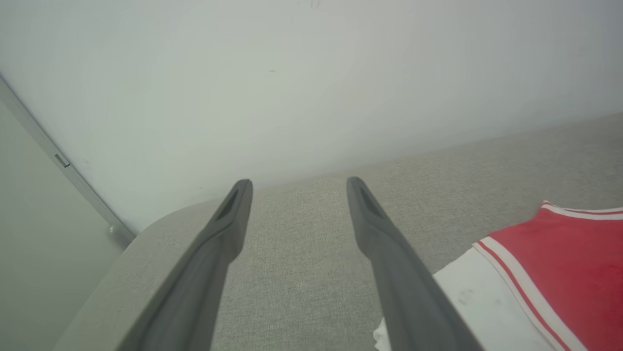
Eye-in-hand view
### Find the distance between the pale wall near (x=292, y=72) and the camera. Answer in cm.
It's roughly 48.0 cm from the lens.

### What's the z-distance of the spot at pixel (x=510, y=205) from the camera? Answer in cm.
It's 25.1 cm away.

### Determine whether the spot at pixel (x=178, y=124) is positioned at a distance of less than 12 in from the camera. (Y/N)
N

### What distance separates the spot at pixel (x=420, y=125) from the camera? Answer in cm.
Maybe 54.1 cm.

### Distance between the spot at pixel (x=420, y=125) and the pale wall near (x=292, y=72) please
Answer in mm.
I get 310 mm.

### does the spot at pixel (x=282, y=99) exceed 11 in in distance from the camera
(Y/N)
Y

